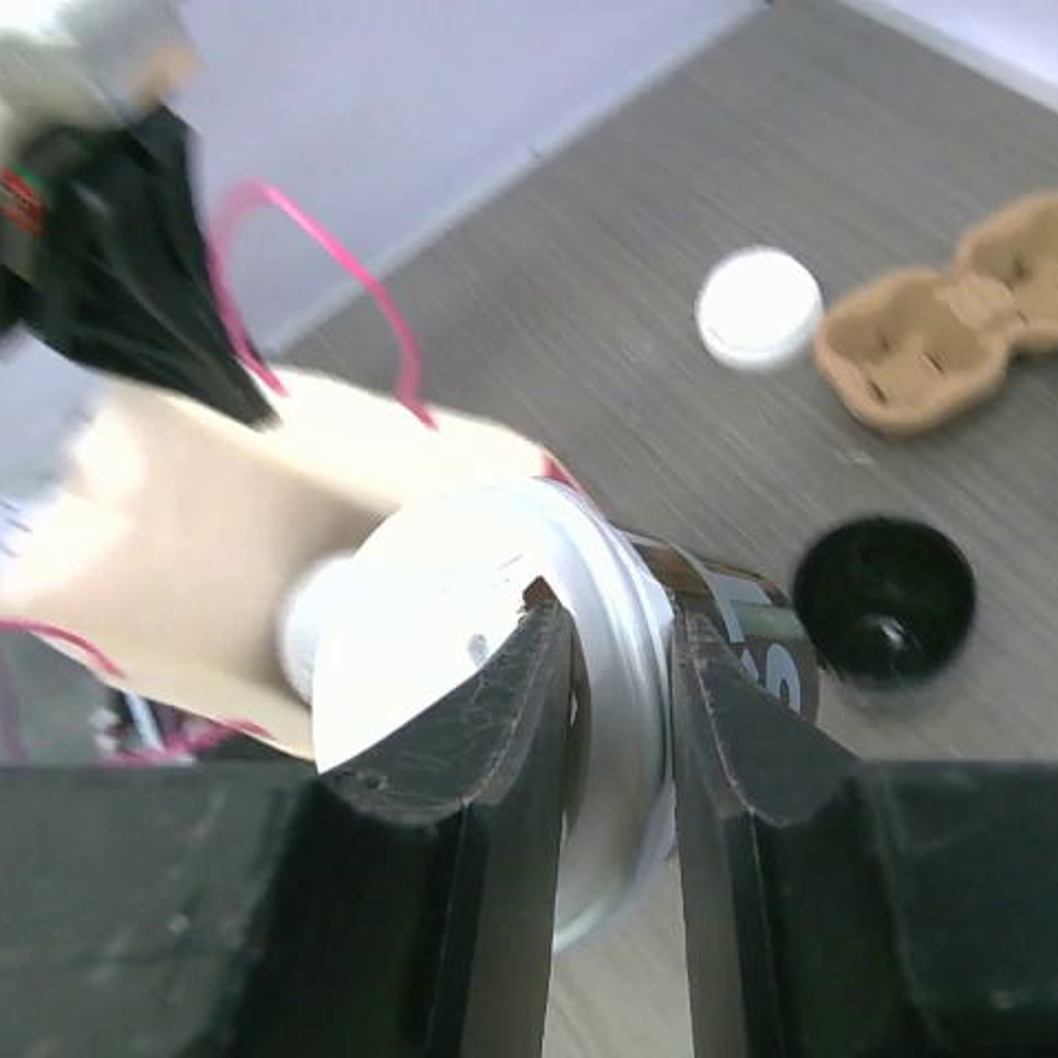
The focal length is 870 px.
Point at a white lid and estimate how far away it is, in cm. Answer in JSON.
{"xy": [761, 303], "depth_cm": 61.7}
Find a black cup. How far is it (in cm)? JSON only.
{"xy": [884, 589], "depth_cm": 48.5}
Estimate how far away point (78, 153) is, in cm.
26.5
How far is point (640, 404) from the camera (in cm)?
63.6
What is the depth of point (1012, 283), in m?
0.586
